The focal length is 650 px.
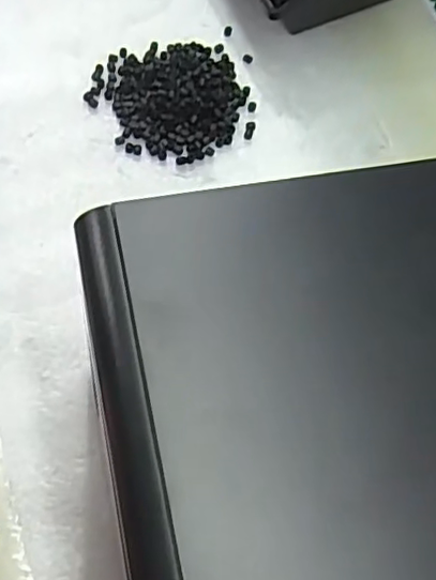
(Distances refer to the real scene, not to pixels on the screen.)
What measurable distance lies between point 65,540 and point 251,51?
33.8 centimetres

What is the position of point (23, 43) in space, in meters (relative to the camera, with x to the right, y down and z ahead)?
(-0.136, -0.172, 0.443)

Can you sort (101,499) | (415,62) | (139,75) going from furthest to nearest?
(415,62) > (139,75) > (101,499)

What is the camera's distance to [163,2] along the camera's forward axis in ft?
1.539

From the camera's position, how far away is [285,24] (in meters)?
0.457

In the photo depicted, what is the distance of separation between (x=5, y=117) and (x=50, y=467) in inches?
9.01

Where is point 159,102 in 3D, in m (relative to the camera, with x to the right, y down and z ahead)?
(-0.039, -0.125, 0.431)

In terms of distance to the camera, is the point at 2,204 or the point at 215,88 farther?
the point at 215,88

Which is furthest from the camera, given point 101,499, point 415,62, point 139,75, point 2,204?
point 415,62

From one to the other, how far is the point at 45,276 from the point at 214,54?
0.651ft

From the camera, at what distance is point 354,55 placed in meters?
0.485

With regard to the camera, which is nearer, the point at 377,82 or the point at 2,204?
the point at 2,204

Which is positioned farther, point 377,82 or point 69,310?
point 377,82

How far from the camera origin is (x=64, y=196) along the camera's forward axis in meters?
0.402

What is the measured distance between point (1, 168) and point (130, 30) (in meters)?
0.142

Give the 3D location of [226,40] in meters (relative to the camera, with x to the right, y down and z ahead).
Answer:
(0.005, -0.177, 0.464)

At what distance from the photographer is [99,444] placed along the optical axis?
356mm

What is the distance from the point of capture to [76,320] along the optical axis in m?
0.379

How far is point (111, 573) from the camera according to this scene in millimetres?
337

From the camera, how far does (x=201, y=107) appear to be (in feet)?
1.421

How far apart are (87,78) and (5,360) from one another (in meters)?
0.198

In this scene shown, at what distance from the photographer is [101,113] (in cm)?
43.1

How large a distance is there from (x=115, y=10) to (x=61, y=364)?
0.262 metres
